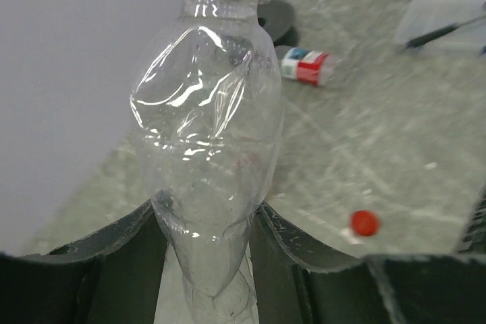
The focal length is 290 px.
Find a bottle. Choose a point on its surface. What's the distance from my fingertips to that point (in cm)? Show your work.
Where the fingertips would meet: pixel (208, 198), depth ≈ 14.9 cm
Bottle: pixel (315, 67), depth ≈ 59.6 cm
Forward = object depth − fingertip depth = 59.6 − 14.9 = 44.7 cm
Right of the fingertips ≈ 20.1 cm
Down from the fingertips ≈ -21.5 cm
Straight-line distance = √(forward² + right² + down²) = √(44.7² + 20.1² + (-21.5)²) = 53.5 cm
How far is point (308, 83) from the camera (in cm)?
65.0
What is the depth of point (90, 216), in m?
0.66
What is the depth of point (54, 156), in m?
0.66
